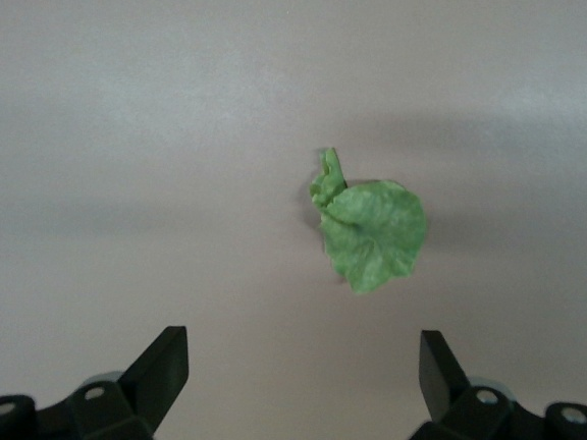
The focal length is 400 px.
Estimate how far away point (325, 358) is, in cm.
41.7
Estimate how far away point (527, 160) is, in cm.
37.5
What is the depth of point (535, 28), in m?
0.350
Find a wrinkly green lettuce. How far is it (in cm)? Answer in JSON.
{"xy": [372, 226], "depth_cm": 36.7}
